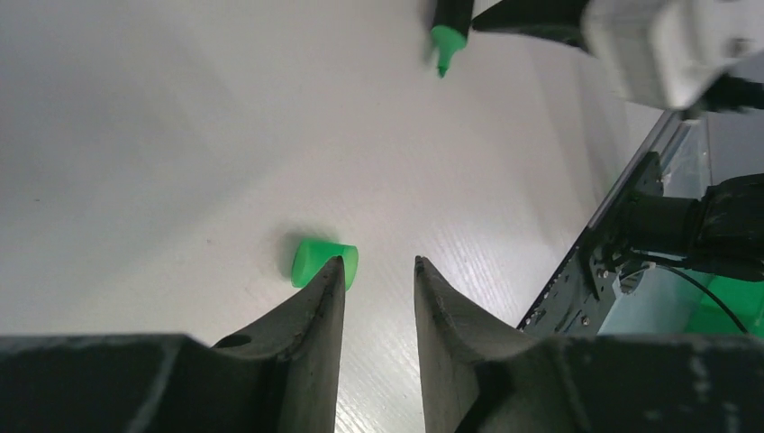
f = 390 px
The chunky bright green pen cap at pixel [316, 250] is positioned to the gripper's left.
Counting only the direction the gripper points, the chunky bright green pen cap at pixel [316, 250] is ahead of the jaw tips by 1.3 in.
